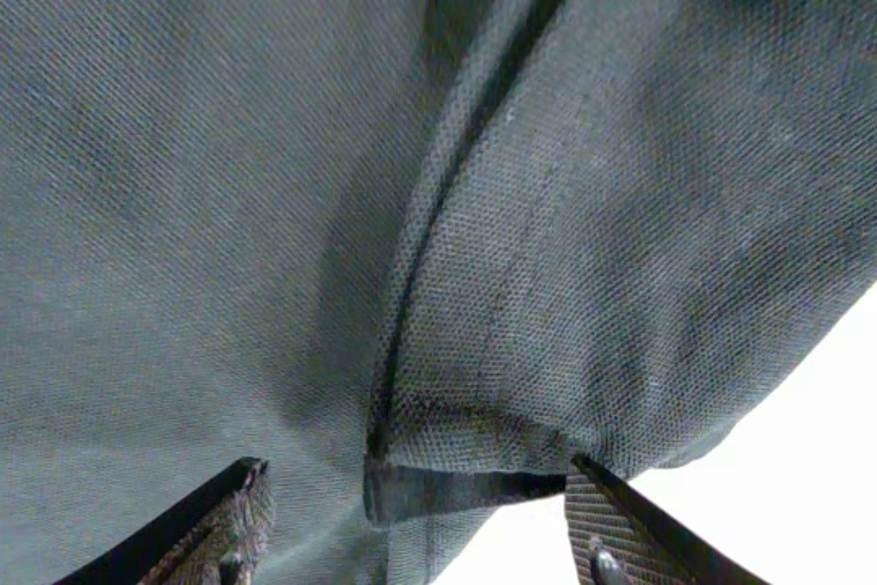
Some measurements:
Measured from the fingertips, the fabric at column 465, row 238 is 45 mm away.
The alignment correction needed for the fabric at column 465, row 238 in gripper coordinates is 7 mm right and 44 mm up.
